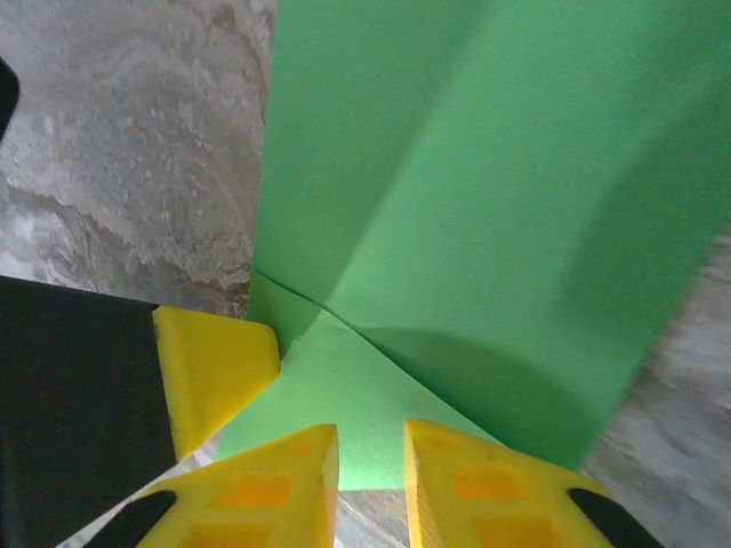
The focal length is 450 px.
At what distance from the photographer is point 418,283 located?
10.2 centimetres

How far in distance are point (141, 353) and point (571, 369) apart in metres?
0.089

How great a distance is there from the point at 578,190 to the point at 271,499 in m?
0.073

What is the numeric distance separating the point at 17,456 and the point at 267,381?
56mm

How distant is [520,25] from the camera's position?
0.080 meters

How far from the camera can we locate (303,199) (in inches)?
4.74

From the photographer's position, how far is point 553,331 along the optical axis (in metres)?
0.085

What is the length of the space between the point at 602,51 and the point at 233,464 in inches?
3.58

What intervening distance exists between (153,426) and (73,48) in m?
0.182

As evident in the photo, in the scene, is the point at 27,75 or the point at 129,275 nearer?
the point at 129,275

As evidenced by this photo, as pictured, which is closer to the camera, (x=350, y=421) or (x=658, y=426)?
(x=658, y=426)

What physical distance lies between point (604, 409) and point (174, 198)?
147mm

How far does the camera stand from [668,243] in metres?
0.071

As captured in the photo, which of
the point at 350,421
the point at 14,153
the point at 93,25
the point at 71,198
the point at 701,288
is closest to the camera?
the point at 701,288

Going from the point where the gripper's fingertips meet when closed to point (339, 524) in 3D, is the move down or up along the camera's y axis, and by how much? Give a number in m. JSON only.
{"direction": "down", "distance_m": 0.038}

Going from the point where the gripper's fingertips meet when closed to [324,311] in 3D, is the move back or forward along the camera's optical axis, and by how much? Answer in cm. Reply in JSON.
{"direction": "forward", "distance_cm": 2.8}

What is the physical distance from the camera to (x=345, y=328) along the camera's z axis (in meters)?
0.118

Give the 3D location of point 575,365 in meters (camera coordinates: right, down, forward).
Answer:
(0.039, 0.017, 0.083)

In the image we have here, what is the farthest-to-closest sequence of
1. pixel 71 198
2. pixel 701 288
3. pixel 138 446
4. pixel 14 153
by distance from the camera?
pixel 14 153 > pixel 71 198 > pixel 138 446 > pixel 701 288

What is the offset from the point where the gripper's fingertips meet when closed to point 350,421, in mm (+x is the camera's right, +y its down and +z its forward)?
(-6, 5, 28)

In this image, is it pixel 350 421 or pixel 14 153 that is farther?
pixel 14 153

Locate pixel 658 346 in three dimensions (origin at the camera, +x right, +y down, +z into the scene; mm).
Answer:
(49, 12, 74)

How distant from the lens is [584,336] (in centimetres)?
8.2

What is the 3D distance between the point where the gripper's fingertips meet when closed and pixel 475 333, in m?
0.032

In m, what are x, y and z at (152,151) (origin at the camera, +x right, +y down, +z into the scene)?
(-0.080, -0.046, 0.165)

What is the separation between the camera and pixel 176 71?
0.484 feet

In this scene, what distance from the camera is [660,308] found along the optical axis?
0.073m
